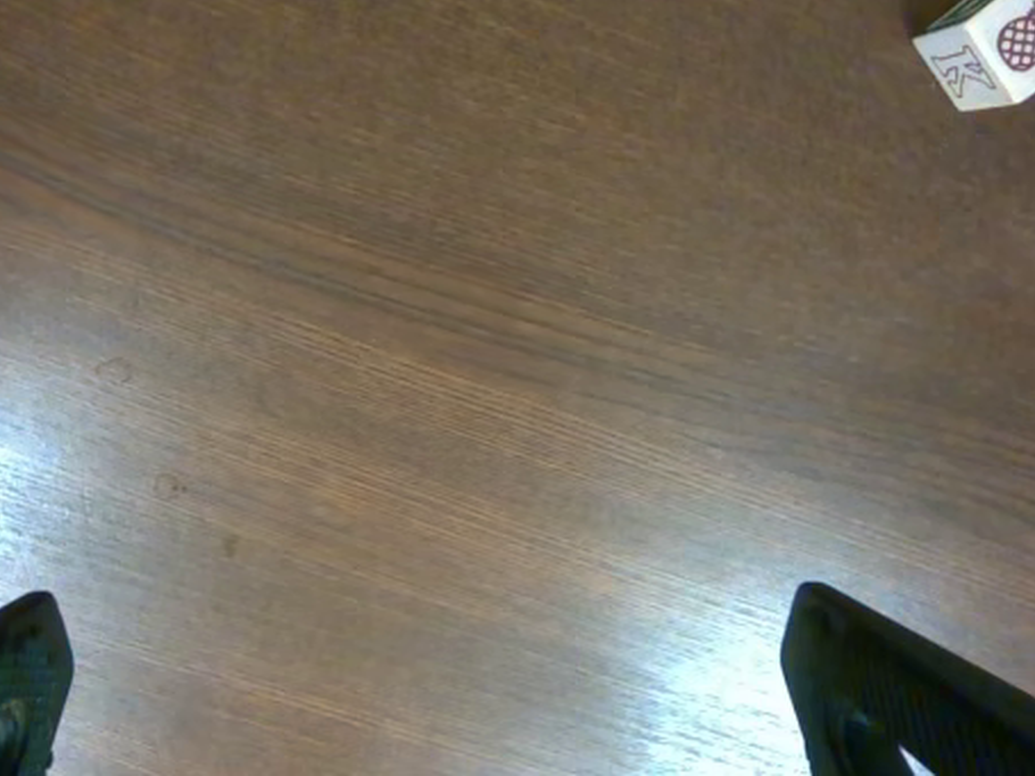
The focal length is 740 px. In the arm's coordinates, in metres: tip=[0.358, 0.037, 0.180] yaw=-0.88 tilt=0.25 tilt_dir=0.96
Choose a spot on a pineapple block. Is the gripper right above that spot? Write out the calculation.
Pineapple block: pixel (1017, 32)
Where the gripper would land: (463, 350)
Gap right in the image ≈ 0.162 m
Gap up in the image ≈ 0.106 m
Image right, in the arm's axes = (cos(yaw), sin(yaw)) = (cos(-0.88), sin(-0.88)) = (0.637, -0.771)
Image up, in the arm's axes = (-sin(yaw), cos(yaw)) = (0.771, 0.637)
Move = gap right × image right + gap up × image up = 0.162 × (0.637, -0.771) + 0.106 × (0.771, 0.637) = (0.185, -0.057) m
Target = tip + move = (0.358, 0.037) + (0.185, -0.057) = (0.543, -0.020) m
Length of the move = √(0.185² + (-0.057)²) = 0.194 m
Lined up (within 0.02 m)? 0.194 ≥ 0.02, so no
